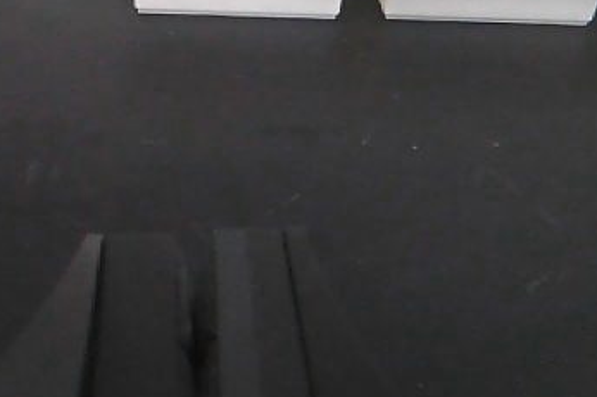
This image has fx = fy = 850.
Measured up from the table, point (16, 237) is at 0.000 m.
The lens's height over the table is 0.239 m.
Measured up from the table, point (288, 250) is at 0.167 m.
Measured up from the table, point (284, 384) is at 0.172 m.
